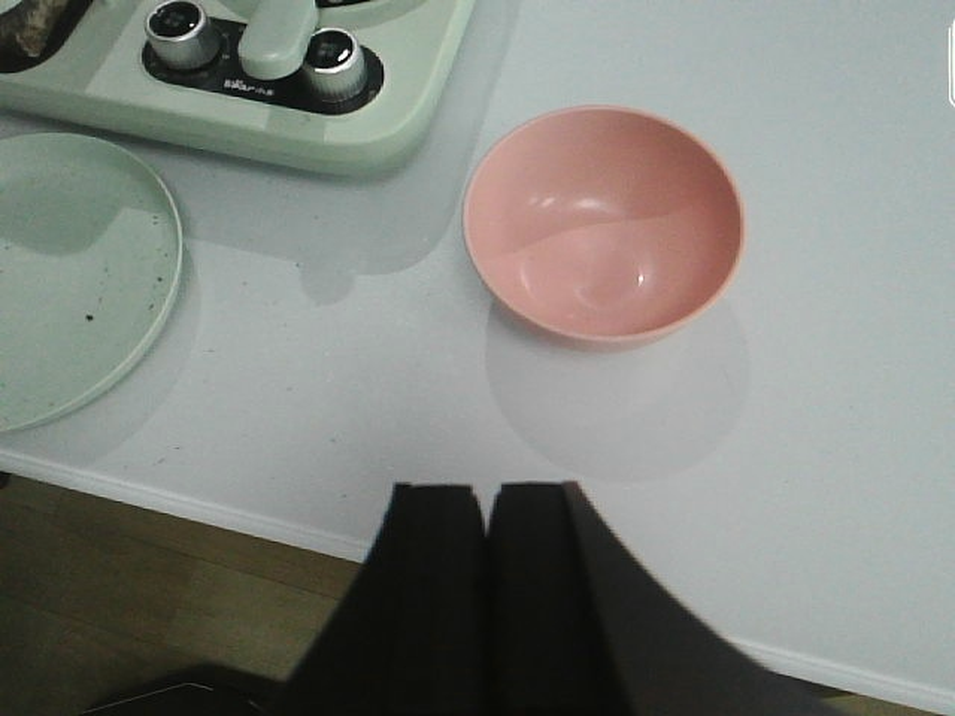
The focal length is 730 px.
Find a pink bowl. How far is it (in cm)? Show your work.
Pixel: (605, 217)
Edges: (480, 164), (726, 287)
Size in the image = √((726 - 480)² + (287 - 164)²) = 275 px
Real size ≈ 13.7 cm
Distance = focal length · real size / size in the image = 730 · 13.7 / 275 = 36.4 cm
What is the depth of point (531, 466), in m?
0.363
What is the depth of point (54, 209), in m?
0.428
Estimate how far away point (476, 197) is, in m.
0.374
